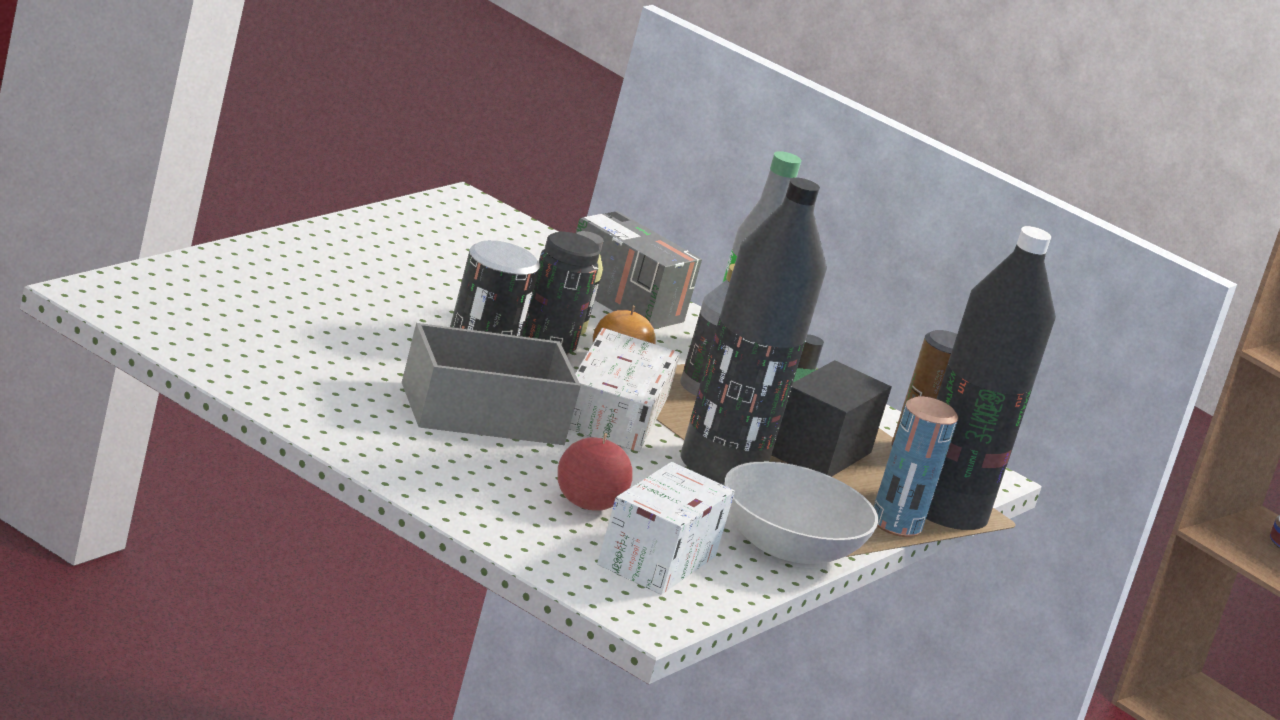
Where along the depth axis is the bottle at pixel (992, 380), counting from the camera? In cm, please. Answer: 339 cm
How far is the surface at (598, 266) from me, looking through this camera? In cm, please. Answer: 358 cm
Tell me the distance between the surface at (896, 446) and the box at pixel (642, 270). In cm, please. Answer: 45 cm
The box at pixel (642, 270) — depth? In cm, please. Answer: 371 cm
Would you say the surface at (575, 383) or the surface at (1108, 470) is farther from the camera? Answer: the surface at (1108, 470)
